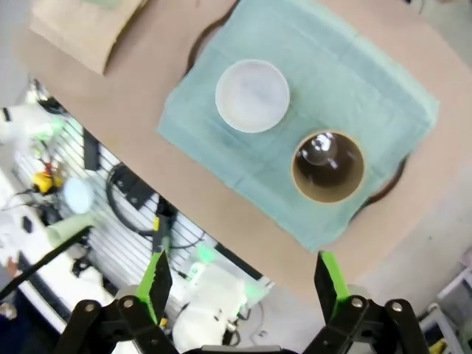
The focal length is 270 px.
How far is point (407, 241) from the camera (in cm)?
125.3
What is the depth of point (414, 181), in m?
0.417
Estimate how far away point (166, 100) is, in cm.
47.8
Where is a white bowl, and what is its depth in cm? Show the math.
Position in the image: (252, 96)
Edge pixels: (215, 96), (289, 96)
Apparent size = 289 − 215 = 74 px
Real size ≈ 11.4 cm
Distance = focal length × real size ÷ apparent size = 270 × 11.4 ÷ 74 = 41.6 cm
